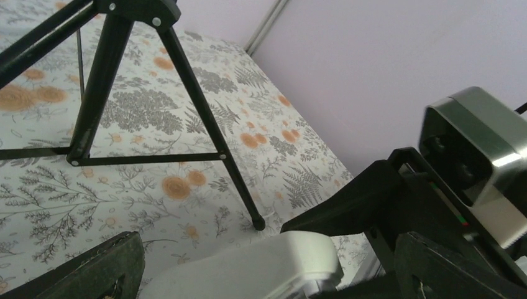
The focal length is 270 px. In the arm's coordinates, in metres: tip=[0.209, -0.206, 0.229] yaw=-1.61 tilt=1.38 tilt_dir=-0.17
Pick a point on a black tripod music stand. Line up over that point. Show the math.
Black tripod music stand: pixel (158, 12)
Where the gripper would land: (238, 271)
Error right in the image ≈ -0.091 m
Error up in the image ≈ 0.160 m
Image right, in the arm's axes = (cos(yaw), sin(yaw)) = (cos(-1.61), sin(-1.61)) = (-0.039, -0.999)
Image up, in the arm's axes = (-sin(yaw), cos(yaw)) = (0.999, -0.039)
Move = error right * image right + error up * image up = -0.091 * (-0.039, -0.999) + 0.160 * (0.999, -0.039) = (0.163, 0.085) m
Goal = tip + move = (0.209, -0.206) + (0.163, 0.085) = (0.372, -0.121) m
Distance to move = sqrt(0.163^2 + 0.085^2) = 0.184 m
Lined up before the move (within 0.02 m)? 0.184 >= 0.02, so no
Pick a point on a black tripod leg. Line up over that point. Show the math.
Black tripod leg: pixel (169, 37)
Where the gripper would land: (238, 271)
Error right in the image ≈ -0.079 m
Error up in the image ≈ 0.167 m
Image right, in the arm's axes = (cos(yaw), sin(yaw)) = (cos(-1.61), sin(-1.61)) = (-0.039, -0.999)
Image up, in the arm's axes = (-sin(yaw), cos(yaw)) = (0.999, -0.039)
Move = error right * image right + error up * image up = -0.079 * (-0.039, -0.999) + 0.167 * (0.999, -0.039) = (0.170, 0.072) m
Goal = tip + move = (0.209, -0.206) + (0.170, 0.072) = (0.379, -0.134) m
Distance to move = sqrt(0.170^2 + 0.072^2) = 0.185 m
Lined up before the move (within 0.02 m)? 0.185 >= 0.02, so no
